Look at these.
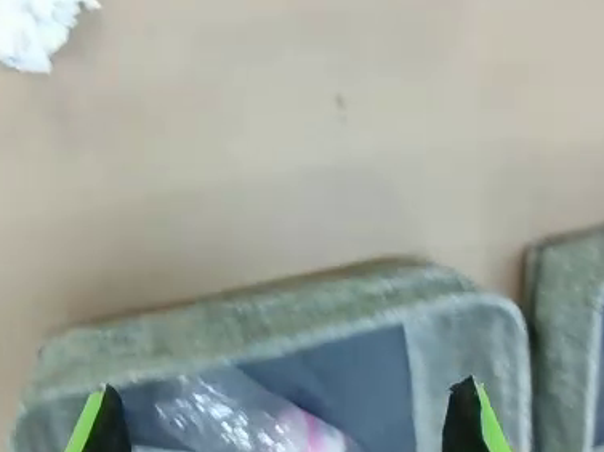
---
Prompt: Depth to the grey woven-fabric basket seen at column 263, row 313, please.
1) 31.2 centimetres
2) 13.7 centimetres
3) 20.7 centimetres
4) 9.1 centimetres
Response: 1) 31.2 centimetres

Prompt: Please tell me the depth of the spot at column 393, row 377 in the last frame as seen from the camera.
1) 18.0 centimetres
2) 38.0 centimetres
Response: 2) 38.0 centimetres

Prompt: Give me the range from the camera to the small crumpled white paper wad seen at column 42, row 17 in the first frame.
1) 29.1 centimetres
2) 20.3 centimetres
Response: 1) 29.1 centimetres

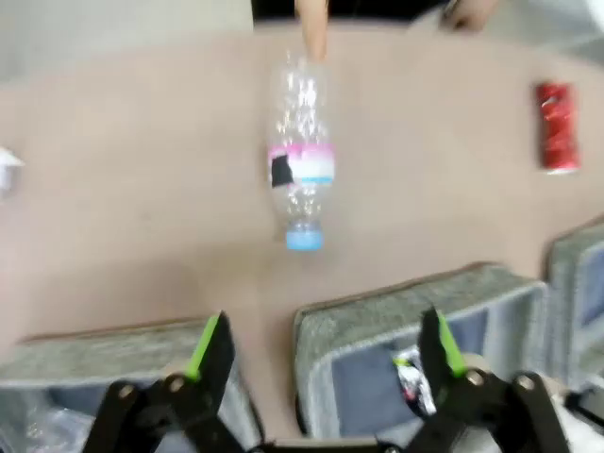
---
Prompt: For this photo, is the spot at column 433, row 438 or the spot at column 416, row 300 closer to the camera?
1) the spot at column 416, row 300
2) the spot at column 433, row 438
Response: 2) the spot at column 433, row 438

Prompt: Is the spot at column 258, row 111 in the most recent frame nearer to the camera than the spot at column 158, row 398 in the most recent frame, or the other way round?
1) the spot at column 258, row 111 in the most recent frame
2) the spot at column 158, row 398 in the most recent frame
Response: 2) the spot at column 158, row 398 in the most recent frame

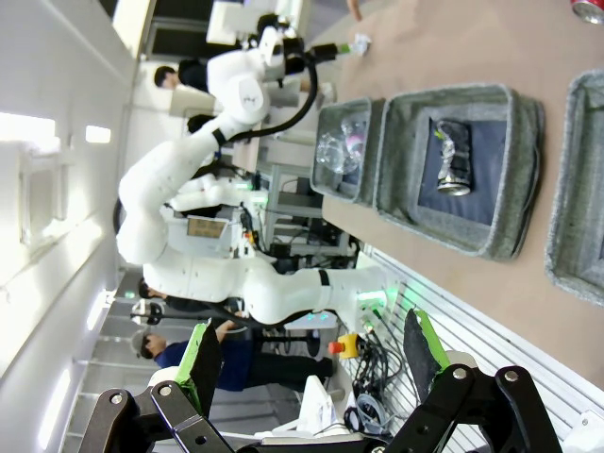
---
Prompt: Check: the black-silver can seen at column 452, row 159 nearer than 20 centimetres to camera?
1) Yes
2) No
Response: 2) No

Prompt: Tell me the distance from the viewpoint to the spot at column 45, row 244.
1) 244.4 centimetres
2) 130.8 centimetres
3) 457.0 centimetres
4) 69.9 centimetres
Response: 1) 244.4 centimetres

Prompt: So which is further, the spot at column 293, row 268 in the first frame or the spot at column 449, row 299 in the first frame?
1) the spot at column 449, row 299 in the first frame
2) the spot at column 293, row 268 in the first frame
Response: 2) the spot at column 293, row 268 in the first frame

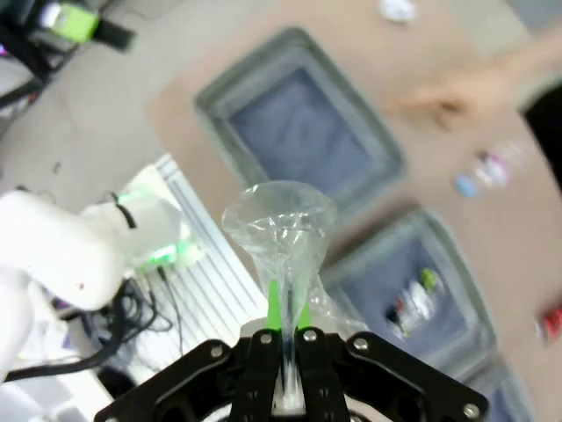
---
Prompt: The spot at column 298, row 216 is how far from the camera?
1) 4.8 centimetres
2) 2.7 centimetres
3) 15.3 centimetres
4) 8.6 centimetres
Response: 3) 15.3 centimetres

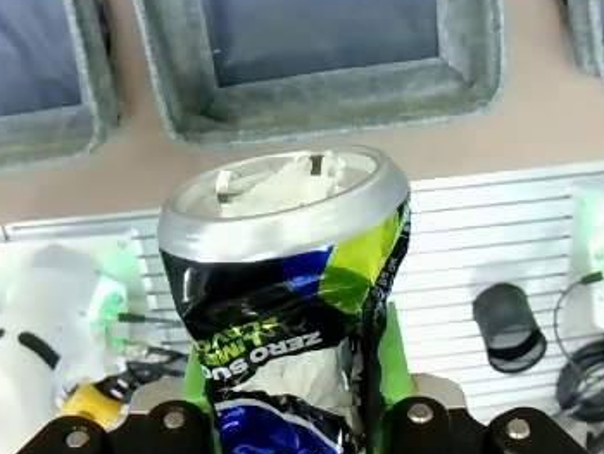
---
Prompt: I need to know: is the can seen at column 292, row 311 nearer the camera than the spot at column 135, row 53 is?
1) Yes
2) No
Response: 1) Yes

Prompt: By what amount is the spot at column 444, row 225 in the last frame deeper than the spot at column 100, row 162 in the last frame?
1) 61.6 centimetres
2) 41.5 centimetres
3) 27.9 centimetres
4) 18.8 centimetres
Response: 4) 18.8 centimetres

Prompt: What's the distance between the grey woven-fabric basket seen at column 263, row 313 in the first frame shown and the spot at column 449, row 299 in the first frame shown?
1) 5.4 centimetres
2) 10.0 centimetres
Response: 2) 10.0 centimetres

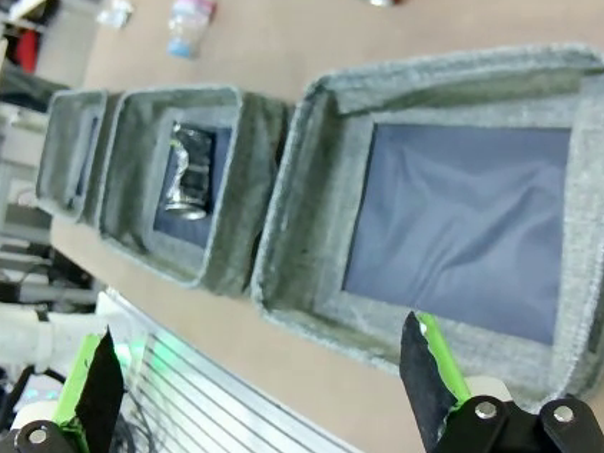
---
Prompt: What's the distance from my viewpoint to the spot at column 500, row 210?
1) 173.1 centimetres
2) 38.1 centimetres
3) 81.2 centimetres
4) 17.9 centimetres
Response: 2) 38.1 centimetres

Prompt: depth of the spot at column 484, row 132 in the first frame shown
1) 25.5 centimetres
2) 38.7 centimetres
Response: 2) 38.7 centimetres

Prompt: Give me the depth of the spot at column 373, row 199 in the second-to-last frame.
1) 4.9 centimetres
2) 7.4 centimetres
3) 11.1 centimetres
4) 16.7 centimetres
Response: 3) 11.1 centimetres

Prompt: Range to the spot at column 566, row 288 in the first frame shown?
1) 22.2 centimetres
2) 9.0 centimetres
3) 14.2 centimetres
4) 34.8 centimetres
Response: 4) 34.8 centimetres

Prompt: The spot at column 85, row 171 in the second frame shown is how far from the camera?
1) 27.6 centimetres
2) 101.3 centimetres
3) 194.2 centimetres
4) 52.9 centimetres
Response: 1) 27.6 centimetres

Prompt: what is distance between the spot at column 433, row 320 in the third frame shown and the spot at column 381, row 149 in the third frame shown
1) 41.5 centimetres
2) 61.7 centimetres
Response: 1) 41.5 centimetres

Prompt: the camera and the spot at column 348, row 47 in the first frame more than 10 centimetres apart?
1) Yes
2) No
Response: 1) Yes

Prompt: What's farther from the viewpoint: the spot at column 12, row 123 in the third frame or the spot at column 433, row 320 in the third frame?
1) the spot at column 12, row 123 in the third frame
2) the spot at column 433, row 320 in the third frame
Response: 1) the spot at column 12, row 123 in the third frame

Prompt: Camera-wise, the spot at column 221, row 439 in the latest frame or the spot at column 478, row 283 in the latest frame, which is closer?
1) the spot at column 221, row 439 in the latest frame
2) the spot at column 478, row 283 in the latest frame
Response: 2) the spot at column 478, row 283 in the latest frame

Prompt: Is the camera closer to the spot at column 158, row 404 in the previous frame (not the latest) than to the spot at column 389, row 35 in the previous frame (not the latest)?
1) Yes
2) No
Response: 1) Yes

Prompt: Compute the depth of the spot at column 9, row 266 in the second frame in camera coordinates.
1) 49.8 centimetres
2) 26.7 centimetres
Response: 2) 26.7 centimetres

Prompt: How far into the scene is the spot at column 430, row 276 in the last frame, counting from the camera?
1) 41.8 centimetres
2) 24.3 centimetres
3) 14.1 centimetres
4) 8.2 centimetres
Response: 1) 41.8 centimetres

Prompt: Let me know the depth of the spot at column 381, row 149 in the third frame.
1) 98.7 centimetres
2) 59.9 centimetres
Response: 2) 59.9 centimetres

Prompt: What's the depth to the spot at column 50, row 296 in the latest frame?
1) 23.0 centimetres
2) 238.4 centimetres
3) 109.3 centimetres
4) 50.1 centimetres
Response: 2) 238.4 centimetres

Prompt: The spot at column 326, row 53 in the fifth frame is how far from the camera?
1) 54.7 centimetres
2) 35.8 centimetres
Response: 1) 54.7 centimetres

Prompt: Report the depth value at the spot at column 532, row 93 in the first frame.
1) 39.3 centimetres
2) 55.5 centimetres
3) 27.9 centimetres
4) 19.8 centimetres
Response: 1) 39.3 centimetres

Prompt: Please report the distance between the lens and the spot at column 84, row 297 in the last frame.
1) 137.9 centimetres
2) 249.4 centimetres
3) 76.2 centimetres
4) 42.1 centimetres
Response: 2) 249.4 centimetres

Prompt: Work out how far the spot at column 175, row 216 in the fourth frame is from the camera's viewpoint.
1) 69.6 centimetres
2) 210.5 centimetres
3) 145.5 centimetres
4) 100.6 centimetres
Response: 1) 69.6 centimetres

